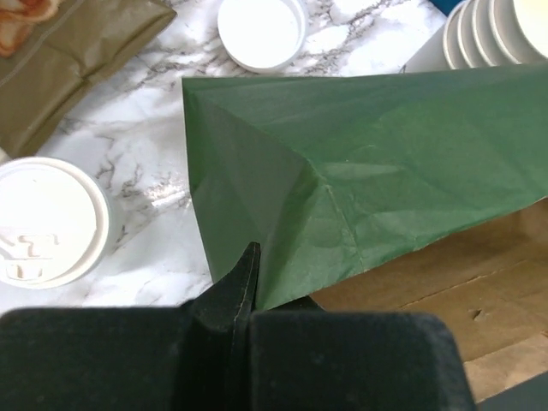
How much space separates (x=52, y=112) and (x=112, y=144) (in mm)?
60

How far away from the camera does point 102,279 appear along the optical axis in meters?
0.332

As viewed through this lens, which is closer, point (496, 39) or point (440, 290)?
point (440, 290)

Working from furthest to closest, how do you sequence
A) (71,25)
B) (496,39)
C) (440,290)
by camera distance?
(71,25), (496,39), (440,290)

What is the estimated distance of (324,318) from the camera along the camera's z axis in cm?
3.4

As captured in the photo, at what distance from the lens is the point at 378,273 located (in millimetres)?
214

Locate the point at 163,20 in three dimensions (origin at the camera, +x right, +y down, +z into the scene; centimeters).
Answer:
(-10.2, -17.2, 30.2)

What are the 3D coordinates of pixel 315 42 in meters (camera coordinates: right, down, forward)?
(0.045, -0.192, 0.383)

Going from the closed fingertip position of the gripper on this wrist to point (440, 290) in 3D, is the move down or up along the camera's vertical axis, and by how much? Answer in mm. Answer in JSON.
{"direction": "down", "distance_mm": 29}

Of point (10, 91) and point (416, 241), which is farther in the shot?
point (10, 91)

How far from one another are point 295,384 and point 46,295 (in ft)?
1.227

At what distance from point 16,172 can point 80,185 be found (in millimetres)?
39

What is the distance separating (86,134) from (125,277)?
149 millimetres

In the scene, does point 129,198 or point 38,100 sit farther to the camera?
point 129,198

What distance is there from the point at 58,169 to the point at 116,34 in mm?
141

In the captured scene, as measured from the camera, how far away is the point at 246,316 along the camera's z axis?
0.239ft

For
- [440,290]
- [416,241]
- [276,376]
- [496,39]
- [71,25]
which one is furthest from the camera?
[71,25]

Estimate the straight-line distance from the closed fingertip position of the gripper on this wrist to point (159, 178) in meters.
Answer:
0.232

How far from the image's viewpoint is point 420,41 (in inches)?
16.13

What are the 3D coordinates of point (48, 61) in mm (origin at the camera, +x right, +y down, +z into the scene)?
(-193, -126, 281)

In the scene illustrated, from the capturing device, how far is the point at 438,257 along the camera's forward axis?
218 mm

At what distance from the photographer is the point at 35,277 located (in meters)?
0.212

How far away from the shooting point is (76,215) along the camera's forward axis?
0.219 metres

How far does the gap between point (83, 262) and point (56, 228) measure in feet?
0.092

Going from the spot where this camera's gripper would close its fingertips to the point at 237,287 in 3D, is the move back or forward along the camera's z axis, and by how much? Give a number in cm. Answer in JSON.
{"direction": "back", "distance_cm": 5.5}

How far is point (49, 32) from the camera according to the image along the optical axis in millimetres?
279

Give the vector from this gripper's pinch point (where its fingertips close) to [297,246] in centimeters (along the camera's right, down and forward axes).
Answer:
(1.2, -0.9, -6.0)
